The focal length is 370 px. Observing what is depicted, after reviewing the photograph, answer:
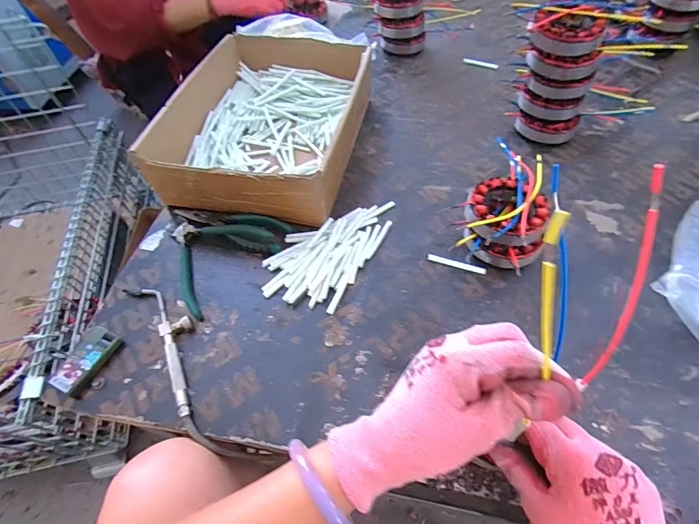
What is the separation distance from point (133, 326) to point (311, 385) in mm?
214

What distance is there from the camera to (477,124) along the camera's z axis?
23.53 inches

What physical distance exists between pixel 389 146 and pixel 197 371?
0.409 m

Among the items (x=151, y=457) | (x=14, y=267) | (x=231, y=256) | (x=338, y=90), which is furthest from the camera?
(x=14, y=267)

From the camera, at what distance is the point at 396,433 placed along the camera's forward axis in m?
0.218

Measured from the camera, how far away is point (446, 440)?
21.1 centimetres

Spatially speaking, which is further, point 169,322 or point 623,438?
point 169,322

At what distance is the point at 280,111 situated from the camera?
0.603 meters

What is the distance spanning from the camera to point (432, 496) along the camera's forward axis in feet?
2.156

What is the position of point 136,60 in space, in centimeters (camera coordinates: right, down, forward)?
(-50.8, -48.0, 88.8)

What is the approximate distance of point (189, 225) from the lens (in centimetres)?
47.6

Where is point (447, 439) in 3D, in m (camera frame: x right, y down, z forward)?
(0.056, 0.101, 0.211)

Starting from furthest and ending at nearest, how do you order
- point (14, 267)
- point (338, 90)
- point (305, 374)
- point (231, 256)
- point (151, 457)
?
point (14, 267) → point (338, 90) → point (231, 256) → point (305, 374) → point (151, 457)

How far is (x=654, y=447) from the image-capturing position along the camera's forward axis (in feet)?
1.058

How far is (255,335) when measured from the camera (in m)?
0.404

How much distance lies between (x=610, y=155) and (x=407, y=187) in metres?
0.302

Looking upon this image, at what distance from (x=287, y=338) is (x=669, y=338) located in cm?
39.4

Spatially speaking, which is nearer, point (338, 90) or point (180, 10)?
point (338, 90)

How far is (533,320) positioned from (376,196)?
25.0 cm

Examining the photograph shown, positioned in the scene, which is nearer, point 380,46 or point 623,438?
point 623,438

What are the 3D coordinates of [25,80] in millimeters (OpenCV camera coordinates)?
(-809, -453, 932)

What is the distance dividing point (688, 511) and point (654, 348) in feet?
0.466

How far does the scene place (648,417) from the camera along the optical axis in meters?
0.338
